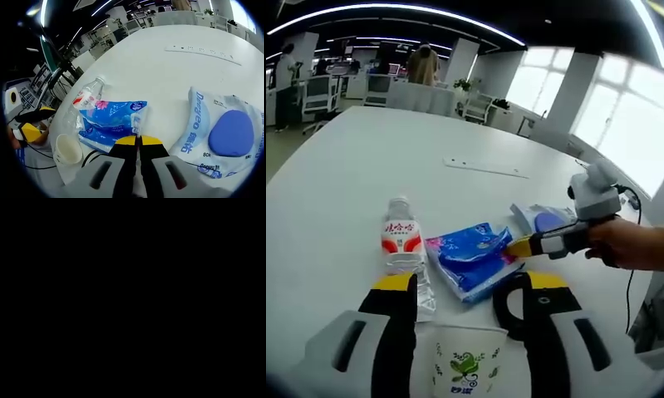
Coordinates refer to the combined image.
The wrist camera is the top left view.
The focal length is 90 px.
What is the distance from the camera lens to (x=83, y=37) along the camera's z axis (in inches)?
142.95

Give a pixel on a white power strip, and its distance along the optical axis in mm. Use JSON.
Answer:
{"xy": [202, 52], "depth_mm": 215}

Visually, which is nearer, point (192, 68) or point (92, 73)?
point (192, 68)

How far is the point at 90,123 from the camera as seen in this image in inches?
5.73

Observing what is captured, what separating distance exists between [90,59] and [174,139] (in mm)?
2046

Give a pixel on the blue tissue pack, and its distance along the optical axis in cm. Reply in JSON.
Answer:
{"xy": [111, 121], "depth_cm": 13.5}

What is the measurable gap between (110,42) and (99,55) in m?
0.868

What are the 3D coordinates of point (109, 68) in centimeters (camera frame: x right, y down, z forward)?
(-12.2, -12.0, 36.1)

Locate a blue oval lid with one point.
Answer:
(224, 132)

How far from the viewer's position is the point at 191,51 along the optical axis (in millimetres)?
233

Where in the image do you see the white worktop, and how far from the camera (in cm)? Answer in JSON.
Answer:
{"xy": [165, 70], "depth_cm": 22.1}

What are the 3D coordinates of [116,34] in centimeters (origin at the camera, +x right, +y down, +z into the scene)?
(-80.5, -248.5, 279.8)

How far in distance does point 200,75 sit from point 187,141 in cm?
16.0

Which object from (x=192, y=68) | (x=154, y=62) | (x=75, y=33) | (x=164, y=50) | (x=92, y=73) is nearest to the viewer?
(x=192, y=68)

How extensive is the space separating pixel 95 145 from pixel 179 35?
574 millimetres

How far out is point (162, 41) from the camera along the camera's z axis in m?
0.354

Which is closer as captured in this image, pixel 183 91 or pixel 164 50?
pixel 183 91

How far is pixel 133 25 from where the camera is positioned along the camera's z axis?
1.932 metres

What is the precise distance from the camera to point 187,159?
7.8 centimetres

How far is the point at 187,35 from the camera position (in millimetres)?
329

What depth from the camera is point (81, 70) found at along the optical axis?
153.6 cm
